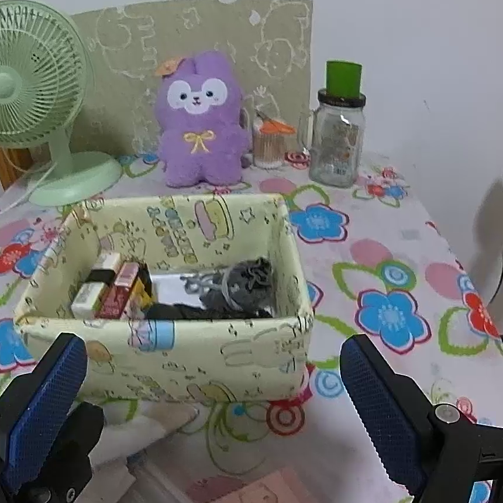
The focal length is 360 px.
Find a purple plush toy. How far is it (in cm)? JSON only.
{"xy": [200, 121], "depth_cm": 50.7}
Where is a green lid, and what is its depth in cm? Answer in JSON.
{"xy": [344, 79], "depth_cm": 43.9}
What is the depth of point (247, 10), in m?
0.501
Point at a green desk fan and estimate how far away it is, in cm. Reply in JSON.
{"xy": [17, 92], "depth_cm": 38.1}
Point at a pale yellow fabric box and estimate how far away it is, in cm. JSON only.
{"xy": [215, 361], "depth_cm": 21.7}
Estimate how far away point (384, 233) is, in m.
0.425
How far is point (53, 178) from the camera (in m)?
0.560
